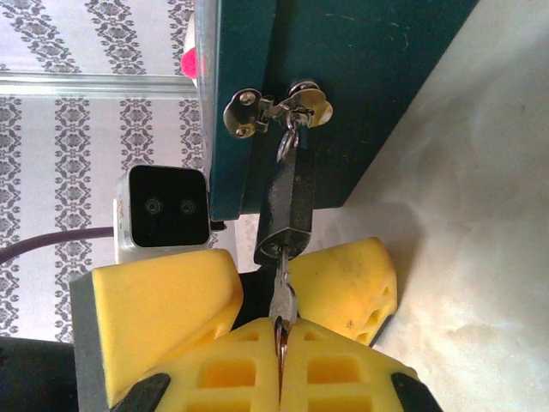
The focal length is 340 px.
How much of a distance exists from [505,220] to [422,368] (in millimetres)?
72

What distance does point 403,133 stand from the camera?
0.135 m

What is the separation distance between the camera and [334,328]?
5.02 inches

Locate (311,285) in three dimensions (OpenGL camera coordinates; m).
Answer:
(0.014, -0.030, -0.132)

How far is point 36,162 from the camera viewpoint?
717 millimetres

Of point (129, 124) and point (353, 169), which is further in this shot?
point (129, 124)

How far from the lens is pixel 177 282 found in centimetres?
8.1

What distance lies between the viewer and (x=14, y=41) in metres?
0.618

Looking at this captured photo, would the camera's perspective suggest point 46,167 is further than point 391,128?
Yes

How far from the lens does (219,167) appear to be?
5.40 inches

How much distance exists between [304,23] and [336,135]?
5.3cm

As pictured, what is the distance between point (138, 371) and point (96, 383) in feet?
0.048

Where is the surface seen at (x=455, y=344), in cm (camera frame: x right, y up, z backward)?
(6.2, -4.6, -11.4)

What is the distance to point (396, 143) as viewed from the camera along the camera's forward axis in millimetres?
140

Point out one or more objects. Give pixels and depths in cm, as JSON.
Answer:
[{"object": "small silvery metal key", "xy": [281, 299], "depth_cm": 9.5}, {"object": "silvery hasp", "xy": [274, 108], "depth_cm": 11.3}]

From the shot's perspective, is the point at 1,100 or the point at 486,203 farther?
the point at 1,100

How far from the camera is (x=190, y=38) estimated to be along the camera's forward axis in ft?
1.432

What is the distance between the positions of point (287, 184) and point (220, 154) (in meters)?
0.038
